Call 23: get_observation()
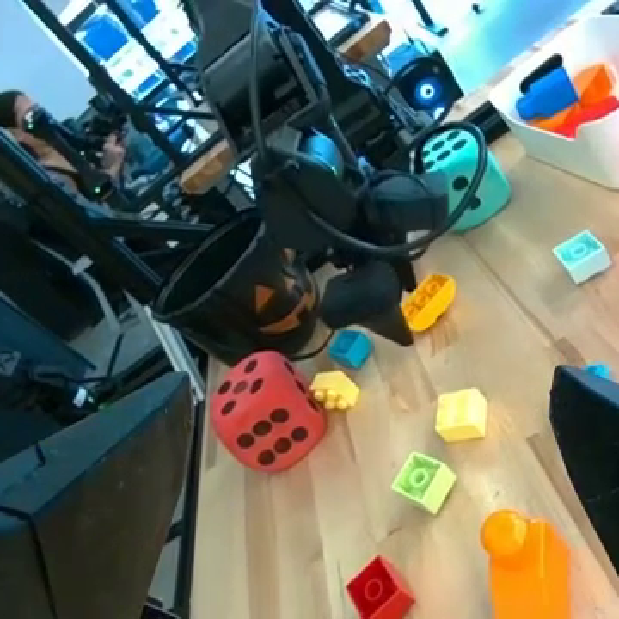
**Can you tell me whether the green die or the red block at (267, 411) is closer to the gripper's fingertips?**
green die

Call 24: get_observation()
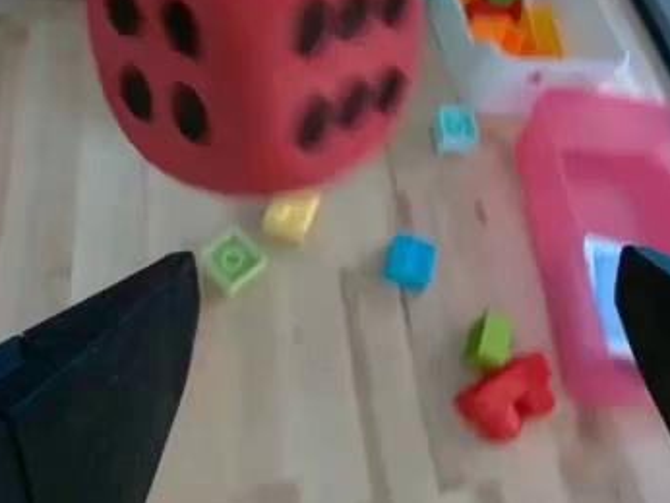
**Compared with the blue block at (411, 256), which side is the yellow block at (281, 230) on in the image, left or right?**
left

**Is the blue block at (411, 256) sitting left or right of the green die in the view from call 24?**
right

